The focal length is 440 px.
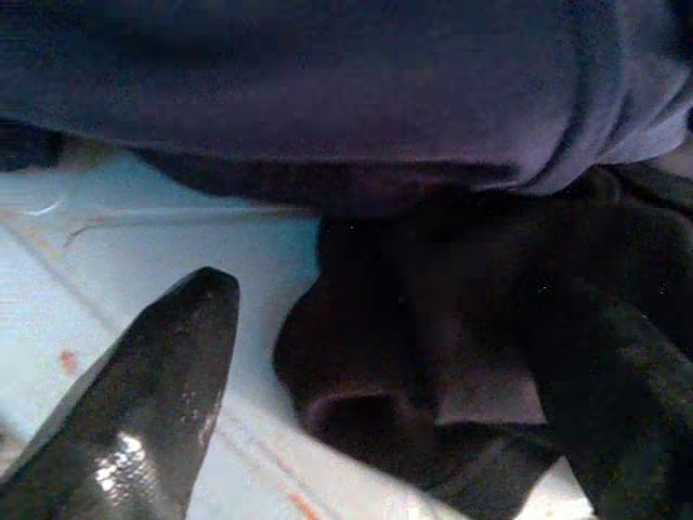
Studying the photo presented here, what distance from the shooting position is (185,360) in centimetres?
7.1

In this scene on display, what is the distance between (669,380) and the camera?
0.062 m

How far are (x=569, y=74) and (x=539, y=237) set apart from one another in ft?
0.148

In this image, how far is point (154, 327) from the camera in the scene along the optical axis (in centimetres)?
7.3

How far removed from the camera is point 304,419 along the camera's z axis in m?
0.105

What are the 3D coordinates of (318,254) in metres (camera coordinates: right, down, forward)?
(-0.007, 0.000, 0.122)

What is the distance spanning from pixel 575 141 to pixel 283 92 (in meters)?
0.055

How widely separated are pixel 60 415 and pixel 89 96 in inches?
2.14

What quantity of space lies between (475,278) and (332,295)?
3.5cm

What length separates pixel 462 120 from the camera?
0.074m

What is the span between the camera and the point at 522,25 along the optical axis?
0.228 ft

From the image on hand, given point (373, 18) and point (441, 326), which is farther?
point (441, 326)

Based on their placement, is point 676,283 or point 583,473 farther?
point 676,283

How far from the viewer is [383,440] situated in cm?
11.2

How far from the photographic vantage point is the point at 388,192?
11.4 centimetres

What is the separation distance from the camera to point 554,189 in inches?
3.89

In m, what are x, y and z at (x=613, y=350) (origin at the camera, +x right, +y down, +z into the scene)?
(0.043, 0.015, 0.070)

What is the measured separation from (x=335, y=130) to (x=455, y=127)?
2.0cm

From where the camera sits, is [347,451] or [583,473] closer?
[583,473]

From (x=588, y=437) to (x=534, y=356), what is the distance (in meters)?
0.019

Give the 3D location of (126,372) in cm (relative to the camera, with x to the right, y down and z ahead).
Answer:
(-3.3, 1.7, 6.5)
